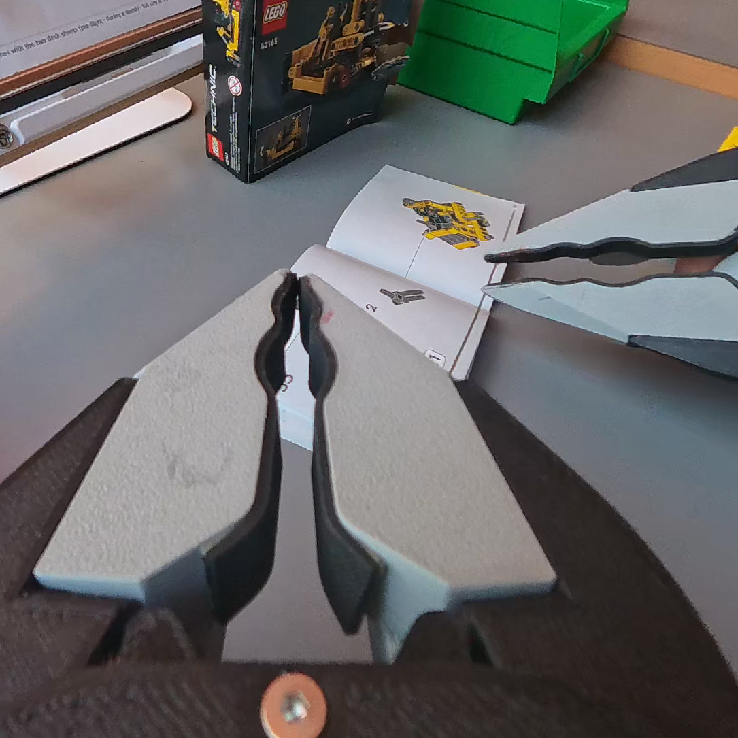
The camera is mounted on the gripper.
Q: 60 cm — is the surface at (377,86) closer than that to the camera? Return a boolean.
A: True
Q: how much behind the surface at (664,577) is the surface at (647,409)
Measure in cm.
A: Approx. 21.7 cm
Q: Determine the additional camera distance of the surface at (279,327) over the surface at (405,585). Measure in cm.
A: Approx. 4.2 cm
